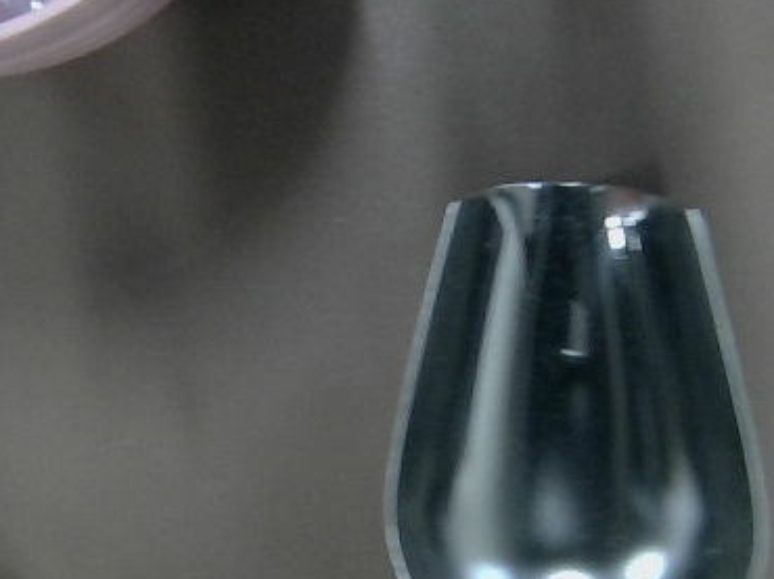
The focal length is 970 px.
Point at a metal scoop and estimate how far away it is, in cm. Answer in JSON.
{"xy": [576, 454], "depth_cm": 26.4}
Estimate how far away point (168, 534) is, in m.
0.313
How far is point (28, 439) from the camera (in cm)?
31.9
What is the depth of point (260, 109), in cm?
30.6
